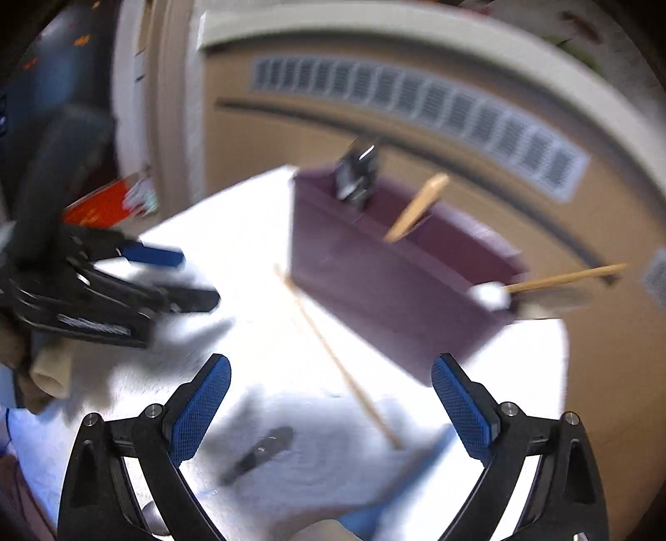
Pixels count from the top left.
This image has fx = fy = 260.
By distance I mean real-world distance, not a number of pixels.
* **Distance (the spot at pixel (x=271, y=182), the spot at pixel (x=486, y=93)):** 14.0 in
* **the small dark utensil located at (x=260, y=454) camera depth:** 5.4 in
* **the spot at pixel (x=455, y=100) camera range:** 9.5 in
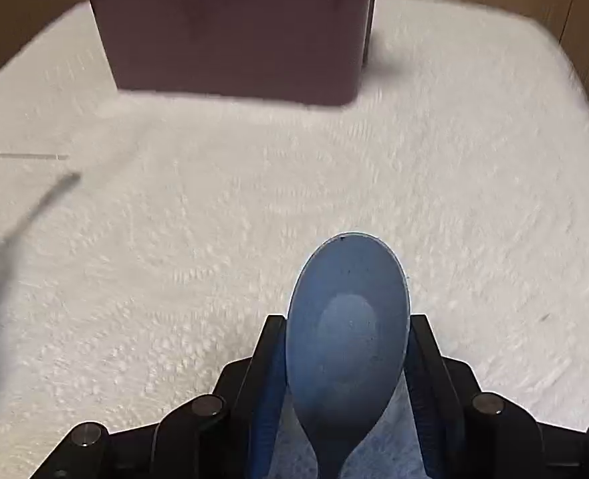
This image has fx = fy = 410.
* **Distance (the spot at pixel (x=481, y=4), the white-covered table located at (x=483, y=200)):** 12.1 in
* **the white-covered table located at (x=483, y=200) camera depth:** 7.5 in
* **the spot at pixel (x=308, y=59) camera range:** 8.5 in
